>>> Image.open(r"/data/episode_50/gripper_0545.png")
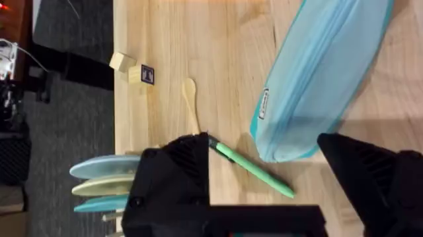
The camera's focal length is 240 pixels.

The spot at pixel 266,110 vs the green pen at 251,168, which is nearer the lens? the spot at pixel 266,110
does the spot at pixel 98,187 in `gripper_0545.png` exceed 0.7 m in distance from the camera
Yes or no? no
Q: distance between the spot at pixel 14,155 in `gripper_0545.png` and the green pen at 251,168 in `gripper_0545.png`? around 2.93 m
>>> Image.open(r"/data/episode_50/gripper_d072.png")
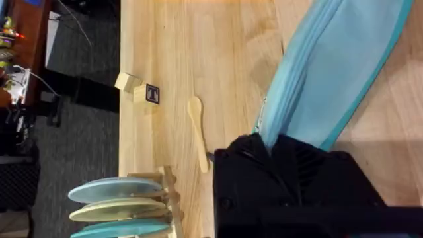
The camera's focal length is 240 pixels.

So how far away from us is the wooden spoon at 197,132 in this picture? around 0.34 m
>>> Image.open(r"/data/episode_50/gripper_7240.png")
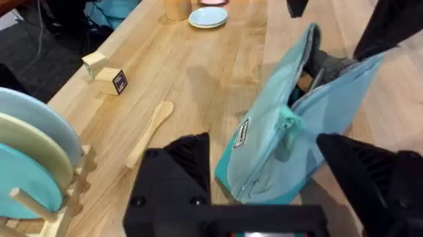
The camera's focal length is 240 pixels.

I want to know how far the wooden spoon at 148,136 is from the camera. around 0.31 m
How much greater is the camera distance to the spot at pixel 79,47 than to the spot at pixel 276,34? around 1.74 m
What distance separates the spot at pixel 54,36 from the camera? around 2.39 m
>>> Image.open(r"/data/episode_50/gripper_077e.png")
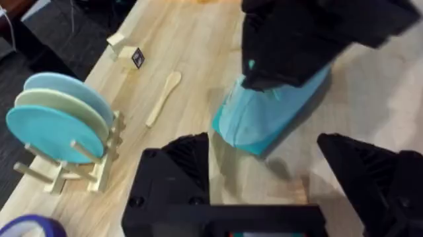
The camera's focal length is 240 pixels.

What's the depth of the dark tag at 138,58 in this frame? around 0.44 m
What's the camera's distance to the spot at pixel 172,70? around 0.43 m
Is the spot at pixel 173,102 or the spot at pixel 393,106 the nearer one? the spot at pixel 393,106
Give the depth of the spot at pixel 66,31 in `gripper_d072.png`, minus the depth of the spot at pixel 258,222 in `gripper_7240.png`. 2.60 m
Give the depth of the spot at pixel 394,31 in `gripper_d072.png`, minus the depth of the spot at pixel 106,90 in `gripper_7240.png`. -0.15 m
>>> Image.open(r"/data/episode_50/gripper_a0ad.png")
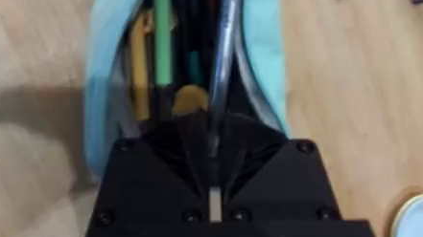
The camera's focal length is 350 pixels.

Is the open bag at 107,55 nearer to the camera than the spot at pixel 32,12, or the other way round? the open bag at 107,55
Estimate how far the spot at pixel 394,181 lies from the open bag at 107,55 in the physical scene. around 0.31 m
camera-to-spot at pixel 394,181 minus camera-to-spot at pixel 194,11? around 0.13 m
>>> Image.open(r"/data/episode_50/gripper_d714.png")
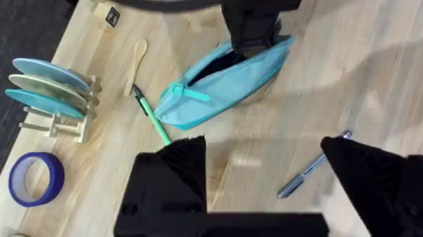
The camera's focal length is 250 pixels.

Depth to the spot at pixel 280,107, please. around 0.41 m
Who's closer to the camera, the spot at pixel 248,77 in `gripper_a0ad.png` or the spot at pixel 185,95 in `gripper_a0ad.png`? the spot at pixel 248,77 in `gripper_a0ad.png`
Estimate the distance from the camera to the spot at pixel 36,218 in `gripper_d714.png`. around 0.46 m
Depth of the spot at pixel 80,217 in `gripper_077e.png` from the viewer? around 0.31 m
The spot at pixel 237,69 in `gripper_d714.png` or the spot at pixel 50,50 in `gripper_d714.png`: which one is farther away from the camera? the spot at pixel 50,50 in `gripper_d714.png`
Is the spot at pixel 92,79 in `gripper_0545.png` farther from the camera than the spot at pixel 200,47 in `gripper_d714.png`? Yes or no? yes
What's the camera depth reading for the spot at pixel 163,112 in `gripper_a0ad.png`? around 0.23 m
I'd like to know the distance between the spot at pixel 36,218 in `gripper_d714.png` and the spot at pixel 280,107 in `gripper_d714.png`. around 0.48 m
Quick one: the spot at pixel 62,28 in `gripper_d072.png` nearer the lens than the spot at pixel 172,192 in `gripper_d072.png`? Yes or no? no
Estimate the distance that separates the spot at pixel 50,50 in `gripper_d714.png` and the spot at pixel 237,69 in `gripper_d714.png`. around 1.68 m
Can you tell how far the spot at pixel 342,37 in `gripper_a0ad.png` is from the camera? around 0.31 m
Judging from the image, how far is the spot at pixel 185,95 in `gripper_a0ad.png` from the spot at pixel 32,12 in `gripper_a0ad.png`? around 0.11 m
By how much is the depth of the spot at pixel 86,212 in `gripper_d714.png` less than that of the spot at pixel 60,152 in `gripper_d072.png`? 1.88 m
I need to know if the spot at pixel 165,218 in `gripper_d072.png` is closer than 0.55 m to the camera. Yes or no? yes
